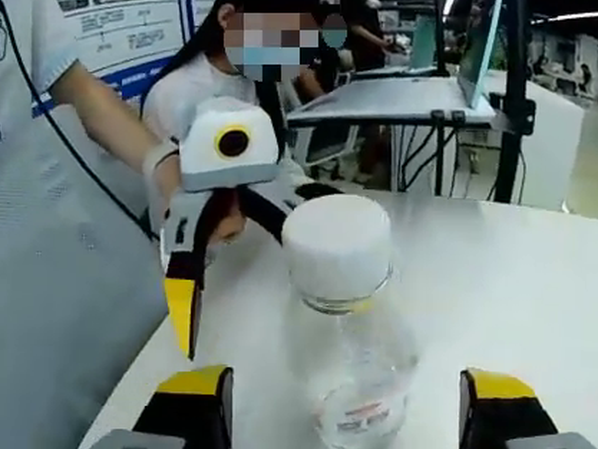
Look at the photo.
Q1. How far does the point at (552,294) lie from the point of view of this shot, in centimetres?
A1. The camera is 22.9 cm from the point at (552,294).

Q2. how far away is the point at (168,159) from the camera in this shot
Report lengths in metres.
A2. I'd estimate 0.278 m.

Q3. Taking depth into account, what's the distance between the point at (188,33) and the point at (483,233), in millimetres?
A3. About 2015 mm.

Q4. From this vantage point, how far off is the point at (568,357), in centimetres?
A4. Close to 16.7 cm.

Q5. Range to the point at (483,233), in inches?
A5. Depth: 13.2 in.

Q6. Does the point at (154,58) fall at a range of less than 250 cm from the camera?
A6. Yes.

